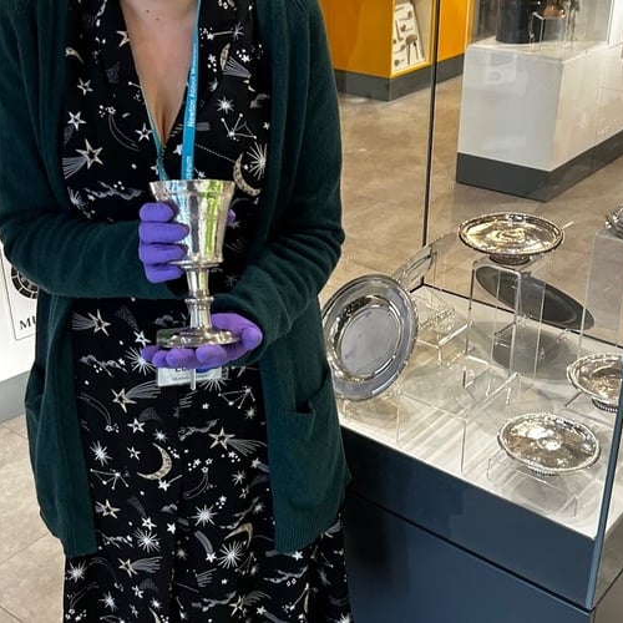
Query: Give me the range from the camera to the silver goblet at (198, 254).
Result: Approximately 1.707 m.
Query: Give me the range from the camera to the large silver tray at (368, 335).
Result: Approximately 2.302 m.
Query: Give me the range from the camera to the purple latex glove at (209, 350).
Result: Approximately 1.673 m.
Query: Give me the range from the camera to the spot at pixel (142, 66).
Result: Approximately 1.804 m.
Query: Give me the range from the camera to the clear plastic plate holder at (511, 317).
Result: Approximately 2.244 m.
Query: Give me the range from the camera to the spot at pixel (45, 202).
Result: Approximately 1.834 m.
